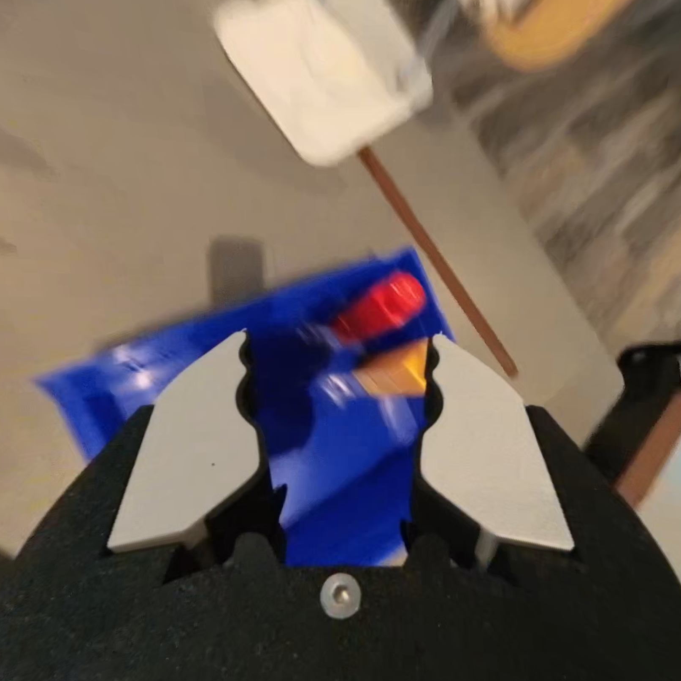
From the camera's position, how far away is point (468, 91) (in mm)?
1429

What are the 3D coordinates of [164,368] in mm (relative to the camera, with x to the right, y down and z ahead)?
(-160, 27, 307)

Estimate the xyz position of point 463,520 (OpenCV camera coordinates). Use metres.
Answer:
(0.023, 0.034, 0.061)

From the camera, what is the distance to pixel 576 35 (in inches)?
10.41

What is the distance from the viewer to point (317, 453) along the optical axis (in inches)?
13.47

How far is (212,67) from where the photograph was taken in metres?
0.364

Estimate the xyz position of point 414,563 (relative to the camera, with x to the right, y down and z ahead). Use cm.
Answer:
(1.2, 3.7, 5.3)

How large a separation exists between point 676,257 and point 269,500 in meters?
2.495

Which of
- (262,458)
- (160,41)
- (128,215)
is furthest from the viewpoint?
(160,41)

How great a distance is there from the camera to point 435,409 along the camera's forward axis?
3.61 inches

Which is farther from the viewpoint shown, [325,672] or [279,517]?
[279,517]

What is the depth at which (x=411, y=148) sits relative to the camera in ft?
1.440

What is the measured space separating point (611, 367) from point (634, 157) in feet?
6.230

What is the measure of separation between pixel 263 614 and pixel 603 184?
2.172m

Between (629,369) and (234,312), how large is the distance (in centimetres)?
109.8

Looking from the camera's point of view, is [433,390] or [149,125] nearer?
[433,390]

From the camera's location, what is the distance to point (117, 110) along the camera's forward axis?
327 mm

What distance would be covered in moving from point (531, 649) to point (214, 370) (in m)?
0.092

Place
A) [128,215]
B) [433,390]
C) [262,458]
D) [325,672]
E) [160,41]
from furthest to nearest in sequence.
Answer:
[160,41]
[128,215]
[433,390]
[262,458]
[325,672]

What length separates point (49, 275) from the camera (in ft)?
0.951

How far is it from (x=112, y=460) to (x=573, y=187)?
6.527ft

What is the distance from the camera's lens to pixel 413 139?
442 mm

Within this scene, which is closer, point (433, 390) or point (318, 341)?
point (433, 390)
